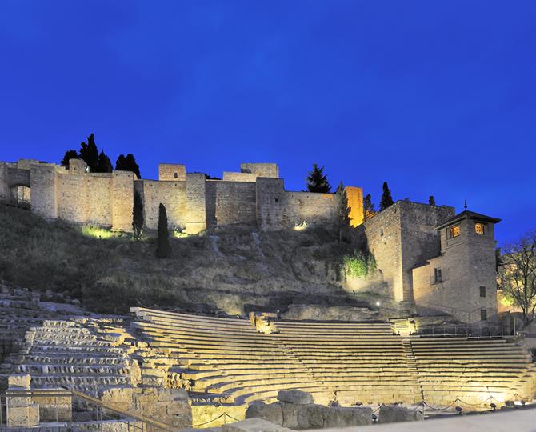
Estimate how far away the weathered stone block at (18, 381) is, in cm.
874.2
